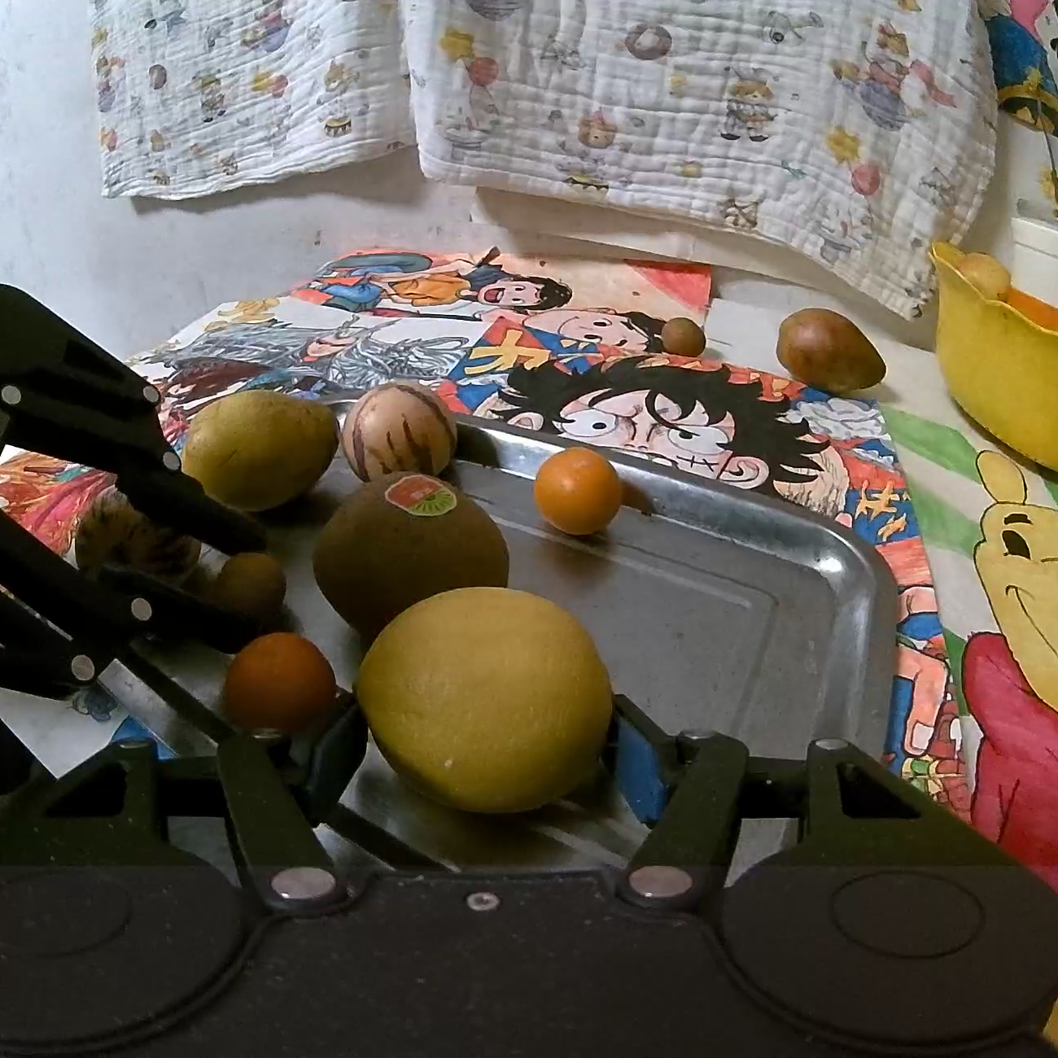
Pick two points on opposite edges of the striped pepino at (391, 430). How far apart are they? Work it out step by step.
Real size ≈ 4.9 cm
Edges: (341, 434), (455, 426)
Size in pixels = √((455 − 341)² + (434 − 426)²) = 114 px
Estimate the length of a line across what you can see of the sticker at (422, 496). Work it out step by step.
Real size ≈ 2.1 cm
Edges: (390, 486), (454, 507)
Size in pixels = √((454 − 390)² + (507 − 486)²) = 67 px
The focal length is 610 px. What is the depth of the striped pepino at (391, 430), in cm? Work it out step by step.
Distance from the camera = focal length × real size ÷ size in pixels = 610 × 4.9 ÷ 114 = 26.2 cm
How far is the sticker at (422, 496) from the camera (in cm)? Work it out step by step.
Distance from the camera = focal length × real size ÷ size in pixels = 610 × 2.1 ÷ 67 = 19.1 cm
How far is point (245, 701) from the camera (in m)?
0.161
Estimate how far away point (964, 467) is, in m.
0.275
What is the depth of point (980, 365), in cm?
26.9
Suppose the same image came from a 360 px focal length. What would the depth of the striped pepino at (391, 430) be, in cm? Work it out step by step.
Distance from the camera = focal length × real size ÷ size in pixels = 360 × 4.9 ÷ 114 = 15.5 cm
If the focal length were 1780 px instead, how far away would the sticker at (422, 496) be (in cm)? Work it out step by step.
Distance from the camera = focal length × real size ÷ size in pixels = 1780 × 2.1 ÷ 67 = 55.8 cm
